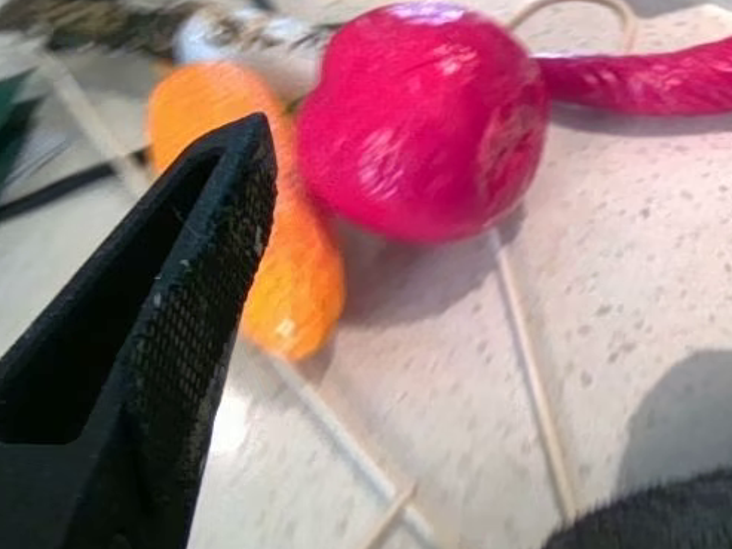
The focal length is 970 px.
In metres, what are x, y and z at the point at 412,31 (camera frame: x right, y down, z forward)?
(0.014, -0.072, 0.285)

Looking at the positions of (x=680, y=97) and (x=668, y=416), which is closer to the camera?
(x=668, y=416)

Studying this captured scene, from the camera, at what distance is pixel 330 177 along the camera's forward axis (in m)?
0.291

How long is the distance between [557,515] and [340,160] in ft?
0.387

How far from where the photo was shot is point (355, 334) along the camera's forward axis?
1.025 feet

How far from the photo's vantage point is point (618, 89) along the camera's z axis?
0.338 metres

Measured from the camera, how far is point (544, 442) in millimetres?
274

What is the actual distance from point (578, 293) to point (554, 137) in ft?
0.248

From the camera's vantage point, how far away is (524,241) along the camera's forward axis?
32.4cm

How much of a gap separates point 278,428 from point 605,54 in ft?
0.656

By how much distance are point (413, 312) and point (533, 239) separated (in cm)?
4.9

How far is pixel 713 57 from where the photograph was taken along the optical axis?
0.325 metres

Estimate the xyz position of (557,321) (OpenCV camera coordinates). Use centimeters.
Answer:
(6.1, 1.5, 30.0)

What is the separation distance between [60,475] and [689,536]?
0.166 m

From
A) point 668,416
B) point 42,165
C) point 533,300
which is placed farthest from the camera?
point 42,165

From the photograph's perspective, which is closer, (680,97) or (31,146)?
(680,97)

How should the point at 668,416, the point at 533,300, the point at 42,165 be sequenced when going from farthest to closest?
the point at 42,165 > the point at 533,300 > the point at 668,416

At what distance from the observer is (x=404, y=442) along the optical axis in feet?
0.933

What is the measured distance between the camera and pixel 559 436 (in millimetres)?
275

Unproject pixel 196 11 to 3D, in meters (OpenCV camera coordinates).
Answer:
(-0.067, -0.107, 0.399)

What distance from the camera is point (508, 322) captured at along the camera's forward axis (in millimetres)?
304

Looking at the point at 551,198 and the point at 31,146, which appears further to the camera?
the point at 31,146

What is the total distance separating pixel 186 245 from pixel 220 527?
0.631 ft
